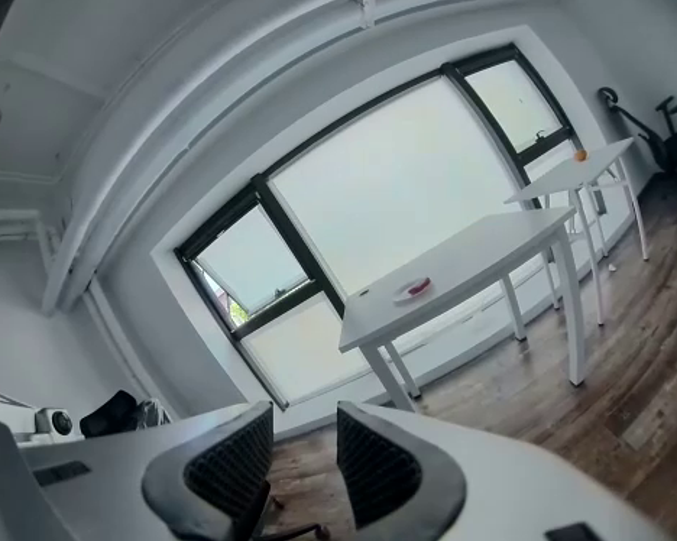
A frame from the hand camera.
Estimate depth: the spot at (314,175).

It's roughly 1.32 m from the lens.

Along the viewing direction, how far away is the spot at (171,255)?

1.28 m.

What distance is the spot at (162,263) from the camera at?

The spot at (162,263) sits about 1.18 m away.

